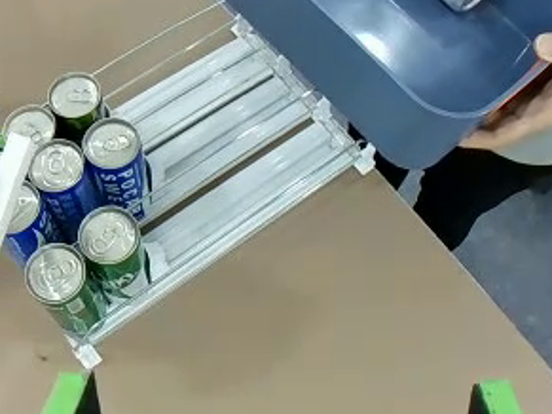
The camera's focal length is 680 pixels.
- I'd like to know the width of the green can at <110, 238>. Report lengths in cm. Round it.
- Roughly 5 centimeters
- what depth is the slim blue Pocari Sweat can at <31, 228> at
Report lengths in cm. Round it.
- Roughly 57 centimeters
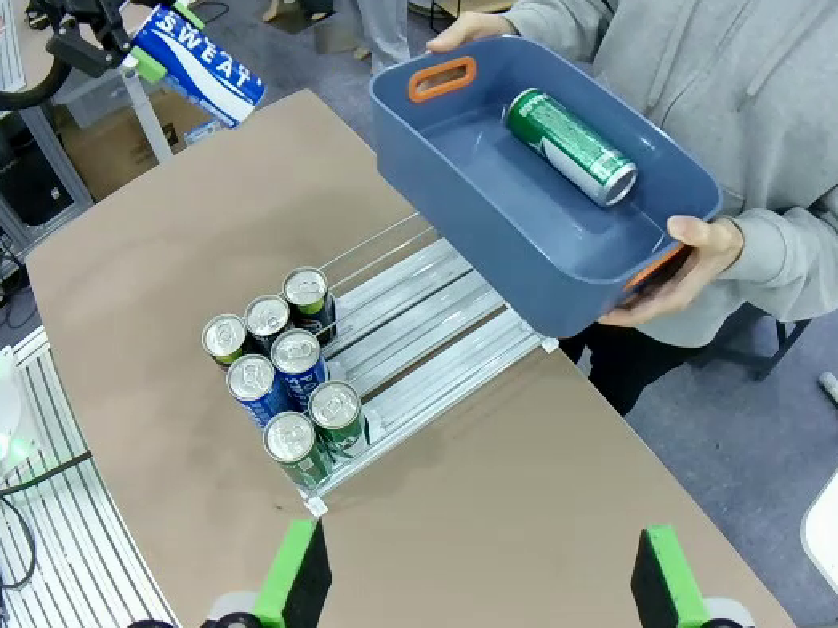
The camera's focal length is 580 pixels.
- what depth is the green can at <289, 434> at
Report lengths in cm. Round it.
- Roughly 54 centimeters
